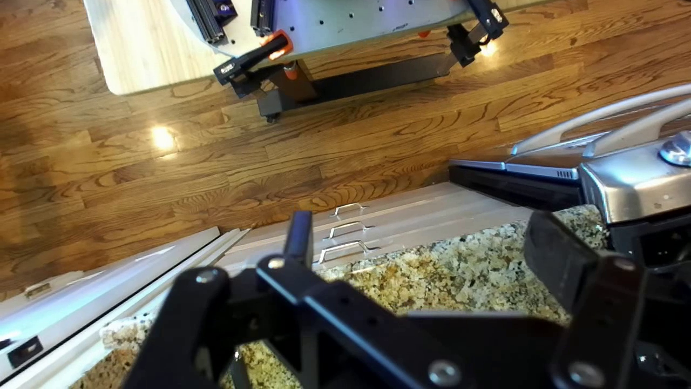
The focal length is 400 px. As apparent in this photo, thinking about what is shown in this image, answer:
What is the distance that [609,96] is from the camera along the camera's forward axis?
148.5 cm

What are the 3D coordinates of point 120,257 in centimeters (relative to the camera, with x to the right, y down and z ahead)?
(-94.1, 25.8, 163.4)

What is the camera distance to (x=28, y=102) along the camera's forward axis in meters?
1.557

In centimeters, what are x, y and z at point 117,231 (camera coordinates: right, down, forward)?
(-94.2, 14.8, 162.0)

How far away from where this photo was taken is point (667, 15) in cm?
146.4

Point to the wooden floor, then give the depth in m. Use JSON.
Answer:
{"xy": [323, 141], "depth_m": 1.538}

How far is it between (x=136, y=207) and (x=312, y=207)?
717mm

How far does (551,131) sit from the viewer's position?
3.031 feet

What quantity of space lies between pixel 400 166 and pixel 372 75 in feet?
1.169

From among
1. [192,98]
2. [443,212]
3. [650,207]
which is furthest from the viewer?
[192,98]

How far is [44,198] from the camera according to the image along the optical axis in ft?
5.280

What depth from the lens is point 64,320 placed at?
0.767 m

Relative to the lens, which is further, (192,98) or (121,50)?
(192,98)

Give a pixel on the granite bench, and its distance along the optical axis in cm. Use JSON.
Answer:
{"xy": [454, 273], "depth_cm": 58.3}

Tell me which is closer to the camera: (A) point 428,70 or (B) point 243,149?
(A) point 428,70

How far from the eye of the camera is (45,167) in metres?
1.592

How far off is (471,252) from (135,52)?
1.858ft

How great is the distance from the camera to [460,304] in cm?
58.8

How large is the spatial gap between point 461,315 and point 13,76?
202.7 centimetres
